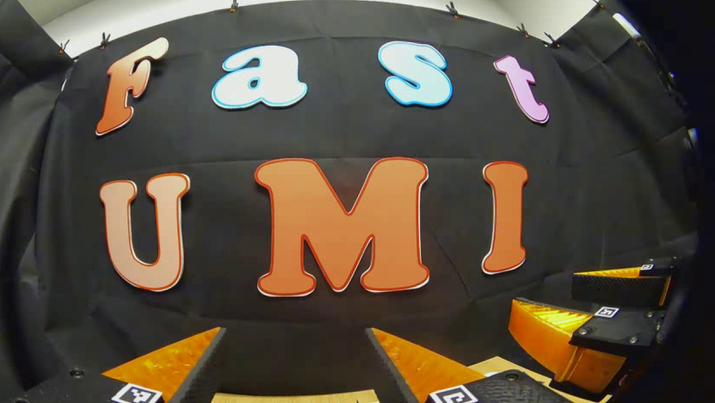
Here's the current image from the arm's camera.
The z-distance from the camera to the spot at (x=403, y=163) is 58.7 cm.
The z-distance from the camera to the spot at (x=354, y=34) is 60.7 cm.
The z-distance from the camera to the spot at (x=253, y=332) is 52.1 cm.
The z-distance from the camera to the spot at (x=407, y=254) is 57.8 cm.
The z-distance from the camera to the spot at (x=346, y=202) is 55.8 cm.
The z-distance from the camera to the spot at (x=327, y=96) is 57.8 cm.
